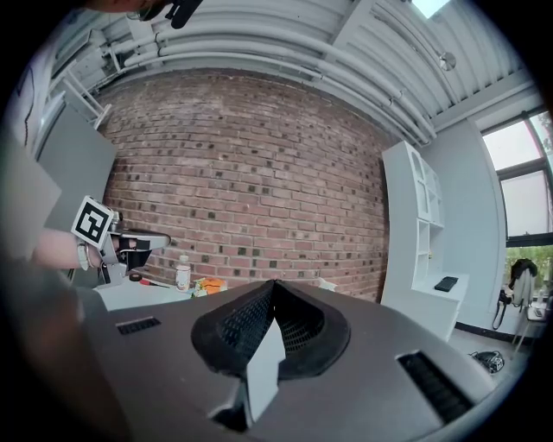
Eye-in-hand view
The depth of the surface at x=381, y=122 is 1148mm.
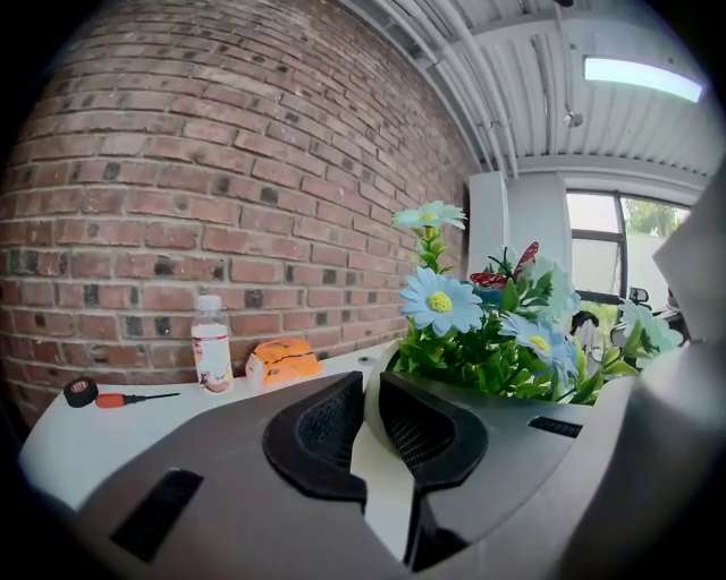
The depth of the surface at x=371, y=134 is 493mm.
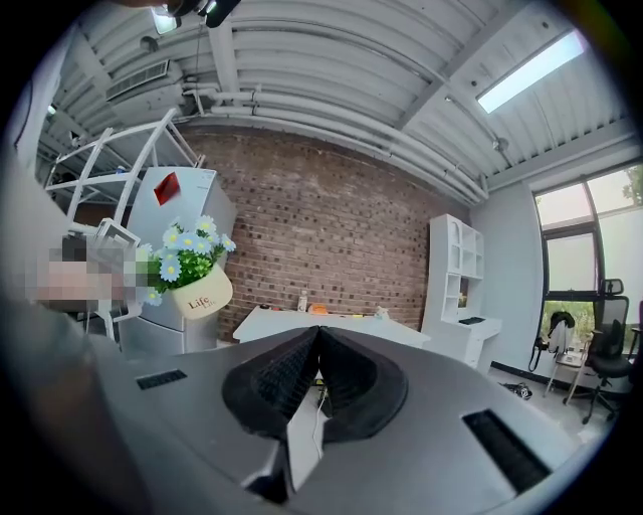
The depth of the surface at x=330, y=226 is 1403mm.
